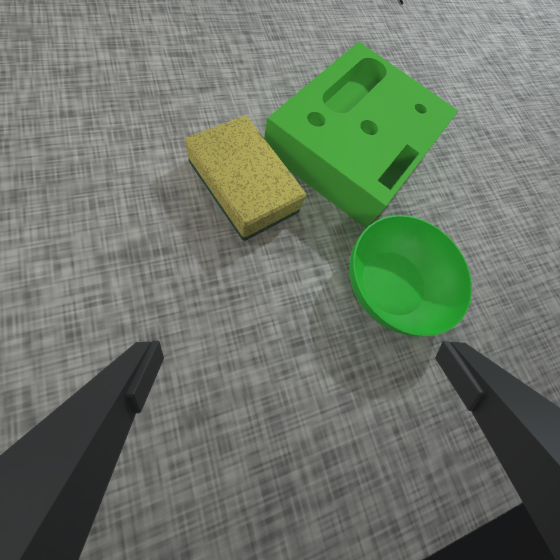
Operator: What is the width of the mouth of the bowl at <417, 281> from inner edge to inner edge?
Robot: 0.099 m
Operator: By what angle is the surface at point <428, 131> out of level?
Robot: 0 degrees
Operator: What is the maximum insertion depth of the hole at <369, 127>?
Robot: 0.009 m
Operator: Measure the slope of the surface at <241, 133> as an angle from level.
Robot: 0 degrees
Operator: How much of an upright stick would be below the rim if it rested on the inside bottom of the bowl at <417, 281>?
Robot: 0.030 m
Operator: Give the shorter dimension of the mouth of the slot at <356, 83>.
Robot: 0.030 m
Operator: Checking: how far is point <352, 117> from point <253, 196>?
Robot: 0.125 m
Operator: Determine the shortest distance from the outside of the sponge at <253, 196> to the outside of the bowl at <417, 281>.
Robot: 0.056 m
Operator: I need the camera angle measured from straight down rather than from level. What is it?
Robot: 21 degrees
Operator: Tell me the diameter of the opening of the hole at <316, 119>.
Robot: 0.017 m
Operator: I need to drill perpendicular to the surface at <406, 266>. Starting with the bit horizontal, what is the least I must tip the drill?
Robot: 90 degrees
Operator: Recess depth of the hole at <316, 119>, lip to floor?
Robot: 0.007 m
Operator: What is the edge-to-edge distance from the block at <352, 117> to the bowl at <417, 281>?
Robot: 0.007 m
